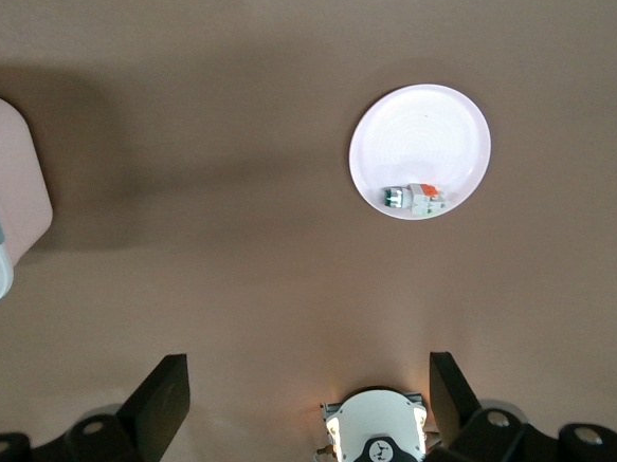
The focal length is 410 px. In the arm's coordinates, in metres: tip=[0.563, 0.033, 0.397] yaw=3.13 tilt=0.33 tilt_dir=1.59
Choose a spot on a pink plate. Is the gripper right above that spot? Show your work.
Pink plate: pixel (420, 134)
Where the gripper would land: (320, 120)
Error right in the image ≈ 0.131 m
Error up in the image ≈ -0.019 m
Image right, in the arm's axes = (cos(yaw), sin(yaw)) = (cos(3.13), sin(3.13)) = (-1.000, 0.012)
Image up, in the arm's axes = (-sin(yaw), cos(yaw)) = (-0.012, -1.000)
Move = error right × image right + error up × image up = 0.131 × (-1.000, 0.012) + (-0.019) × (-0.012, -1.000) = (-0.131, 0.021) m
Target = tip + move = (0.563, 0.033) + (-0.131, 0.021) = (0.432, 0.054) m
Length of the move = √((-0.131)² + 0.021²) = 0.133 m
Lined up (within 0.02 m)? 0.133 ≥ 0.02, so no
